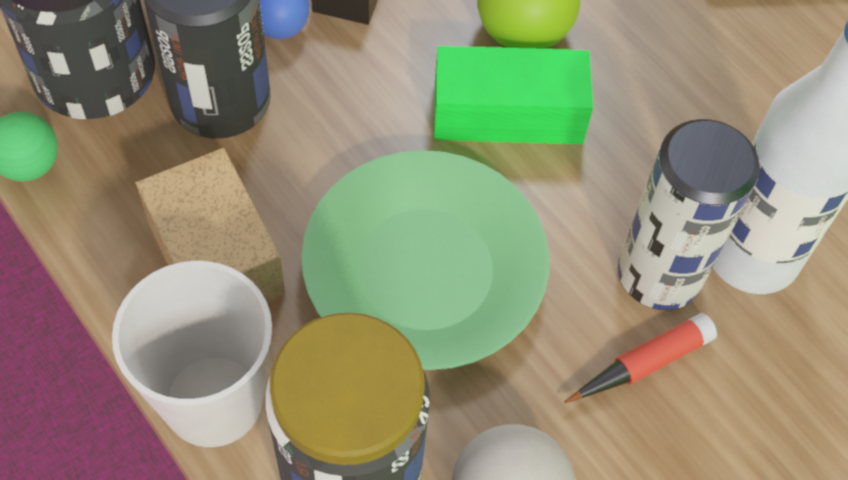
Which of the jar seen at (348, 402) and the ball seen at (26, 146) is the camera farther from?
ball

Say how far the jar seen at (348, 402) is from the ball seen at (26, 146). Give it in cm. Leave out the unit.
31

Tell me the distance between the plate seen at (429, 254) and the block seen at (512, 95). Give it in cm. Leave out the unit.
11

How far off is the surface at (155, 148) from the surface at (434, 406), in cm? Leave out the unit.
25

